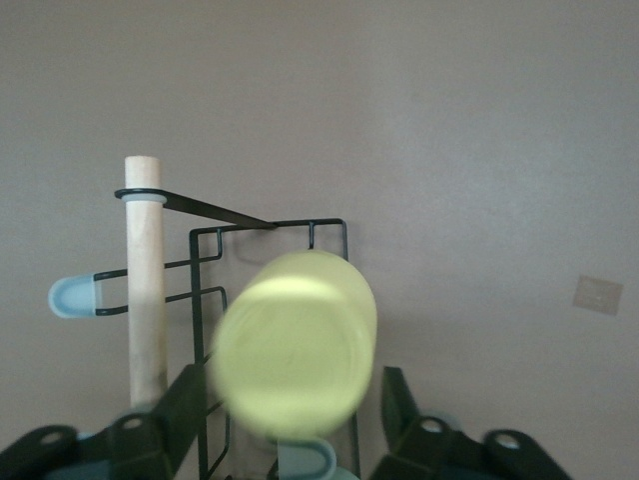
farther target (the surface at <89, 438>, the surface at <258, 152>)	the surface at <258, 152>
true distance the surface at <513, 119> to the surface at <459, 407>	9 inches
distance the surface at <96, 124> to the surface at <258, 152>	6 inches
